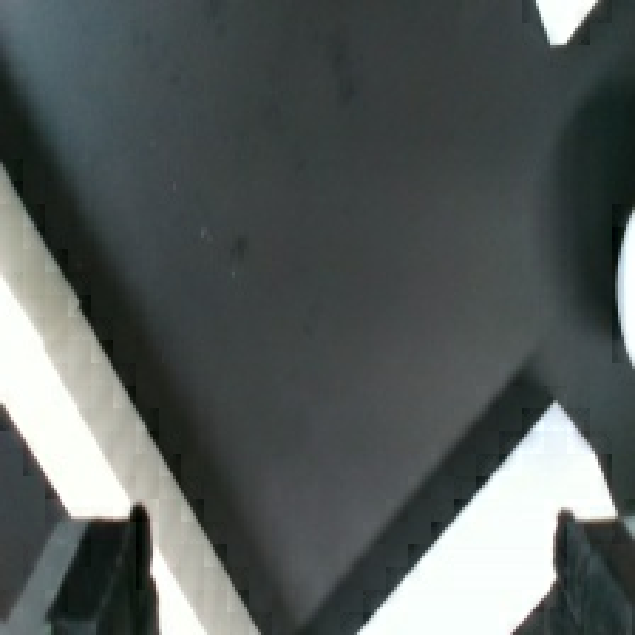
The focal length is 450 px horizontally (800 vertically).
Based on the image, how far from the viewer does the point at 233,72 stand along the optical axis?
0.179 metres

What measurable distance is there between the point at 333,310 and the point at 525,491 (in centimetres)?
9.4

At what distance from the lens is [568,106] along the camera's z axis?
0.187m

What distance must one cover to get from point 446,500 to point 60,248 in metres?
0.183

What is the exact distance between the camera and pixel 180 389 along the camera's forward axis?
20.0cm

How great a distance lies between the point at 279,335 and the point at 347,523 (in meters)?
0.062

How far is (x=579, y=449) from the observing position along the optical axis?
184 mm

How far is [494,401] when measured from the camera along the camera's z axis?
0.207 metres

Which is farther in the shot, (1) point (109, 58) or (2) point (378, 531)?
(2) point (378, 531)

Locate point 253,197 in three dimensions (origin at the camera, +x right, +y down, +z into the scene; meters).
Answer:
(-0.029, -0.027, 0.187)

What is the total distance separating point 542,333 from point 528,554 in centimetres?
5.6

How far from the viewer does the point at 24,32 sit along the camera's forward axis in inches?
6.83

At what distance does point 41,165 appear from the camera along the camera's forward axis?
0.182 metres

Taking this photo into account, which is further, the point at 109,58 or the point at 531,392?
the point at 531,392

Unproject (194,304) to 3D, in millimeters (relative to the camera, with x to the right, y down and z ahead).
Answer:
(-55, -2, 194)

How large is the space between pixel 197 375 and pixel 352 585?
9.5cm

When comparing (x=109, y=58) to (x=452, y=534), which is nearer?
(x=109, y=58)

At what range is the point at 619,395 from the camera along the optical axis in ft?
0.688

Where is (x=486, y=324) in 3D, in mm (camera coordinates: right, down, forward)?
(74, 3, 201)

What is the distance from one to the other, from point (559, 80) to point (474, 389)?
81 millimetres

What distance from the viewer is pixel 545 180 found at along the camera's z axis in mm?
191
